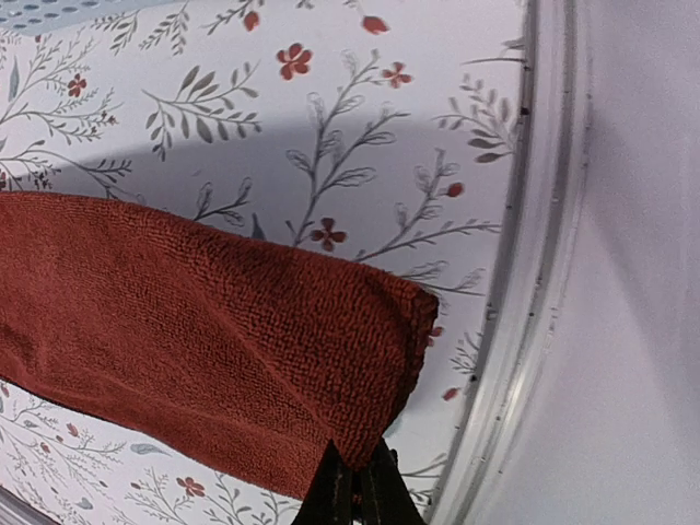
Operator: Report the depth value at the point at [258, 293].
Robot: around 113 mm
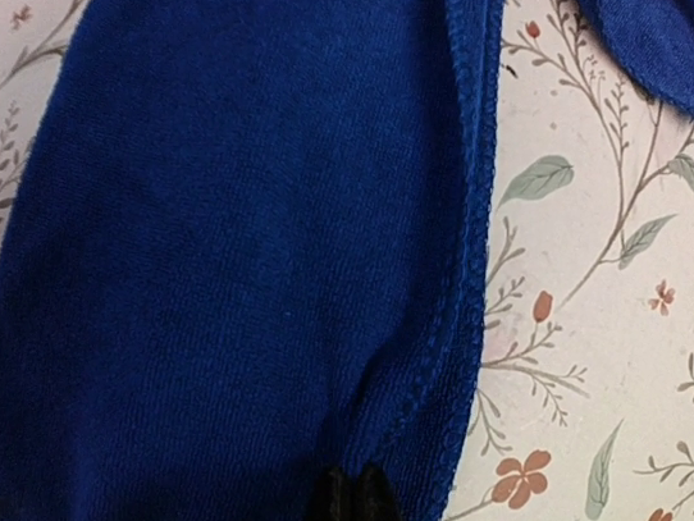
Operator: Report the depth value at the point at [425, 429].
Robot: around 98 mm
